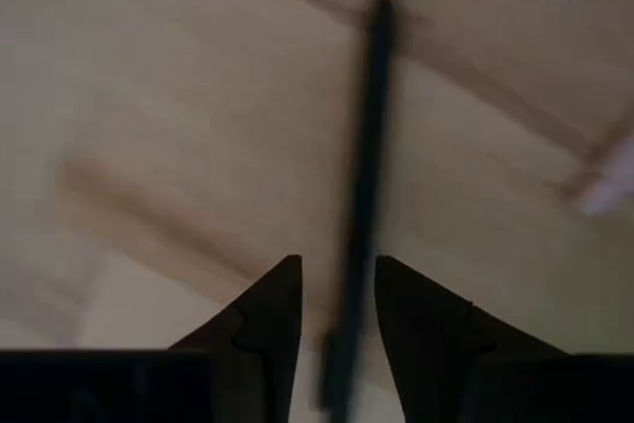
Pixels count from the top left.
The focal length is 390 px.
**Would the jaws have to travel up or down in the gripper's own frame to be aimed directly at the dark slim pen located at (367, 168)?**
up

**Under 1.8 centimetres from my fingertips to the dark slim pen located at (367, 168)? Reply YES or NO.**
NO

